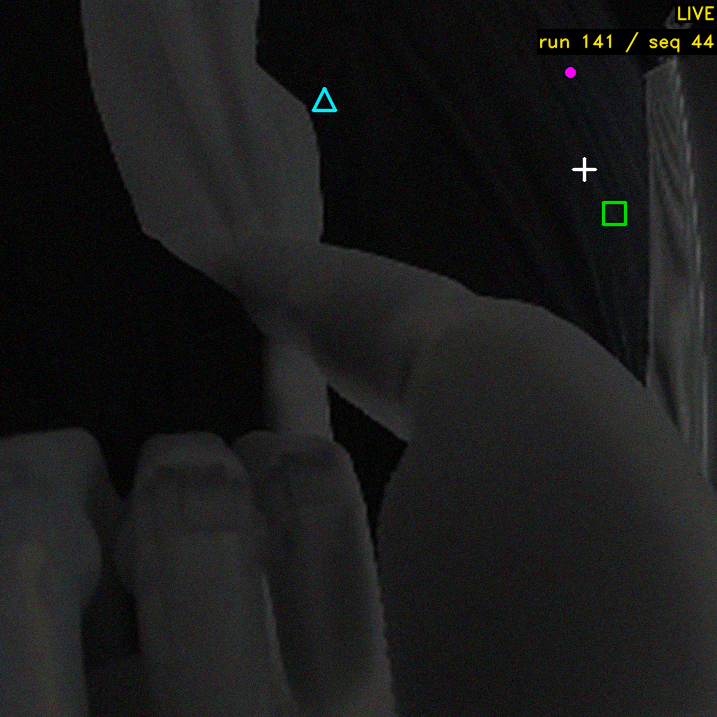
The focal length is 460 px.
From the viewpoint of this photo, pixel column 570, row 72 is 1.49 m away.
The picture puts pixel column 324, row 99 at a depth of 0.73 m.
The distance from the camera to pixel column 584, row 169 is 1.41 m.
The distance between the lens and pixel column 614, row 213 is 1.54 m.
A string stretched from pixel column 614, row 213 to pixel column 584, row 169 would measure 0.25 m.
